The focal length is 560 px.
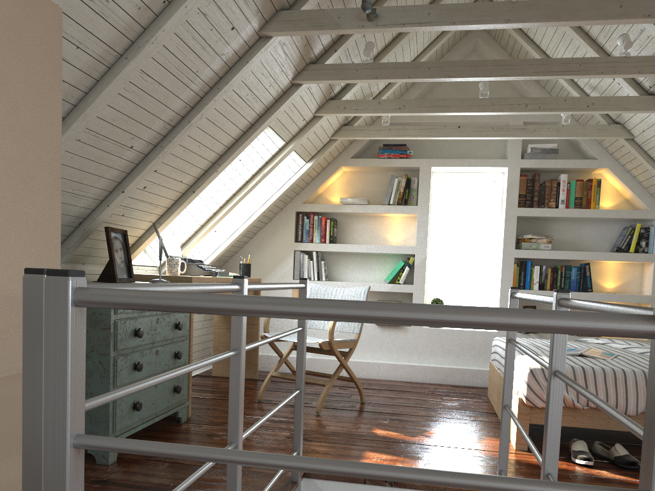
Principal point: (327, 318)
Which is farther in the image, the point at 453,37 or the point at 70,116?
the point at 453,37

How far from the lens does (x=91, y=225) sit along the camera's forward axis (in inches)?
106

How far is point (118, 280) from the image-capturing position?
2609mm

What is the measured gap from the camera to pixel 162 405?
282 centimetres

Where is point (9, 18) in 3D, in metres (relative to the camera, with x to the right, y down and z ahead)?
(-0.78, -0.73, 1.37)

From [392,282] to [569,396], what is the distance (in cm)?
238

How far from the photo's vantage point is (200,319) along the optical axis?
4675mm

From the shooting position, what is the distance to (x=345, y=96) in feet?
12.0

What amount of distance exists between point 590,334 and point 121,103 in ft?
6.96

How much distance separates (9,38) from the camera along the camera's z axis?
1.38 meters

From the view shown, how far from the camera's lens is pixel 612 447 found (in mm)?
2708

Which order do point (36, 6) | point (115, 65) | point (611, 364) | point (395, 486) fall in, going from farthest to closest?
point (611, 364) > point (395, 486) > point (115, 65) > point (36, 6)

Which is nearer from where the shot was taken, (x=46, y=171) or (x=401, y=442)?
(x=46, y=171)

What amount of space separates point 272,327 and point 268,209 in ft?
3.50

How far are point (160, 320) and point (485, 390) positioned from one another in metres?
2.73

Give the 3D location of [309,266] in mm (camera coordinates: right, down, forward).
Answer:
(-157, -446, 4848)

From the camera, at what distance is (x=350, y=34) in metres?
3.00

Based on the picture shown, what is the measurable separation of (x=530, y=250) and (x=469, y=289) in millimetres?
660

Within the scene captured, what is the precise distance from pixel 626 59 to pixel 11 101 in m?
2.69

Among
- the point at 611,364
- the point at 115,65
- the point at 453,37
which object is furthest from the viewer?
the point at 453,37

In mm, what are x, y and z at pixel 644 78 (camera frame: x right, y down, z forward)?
(1821, -1377, 3232)

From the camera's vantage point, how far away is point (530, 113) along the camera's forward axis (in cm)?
341

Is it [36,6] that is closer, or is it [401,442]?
[36,6]
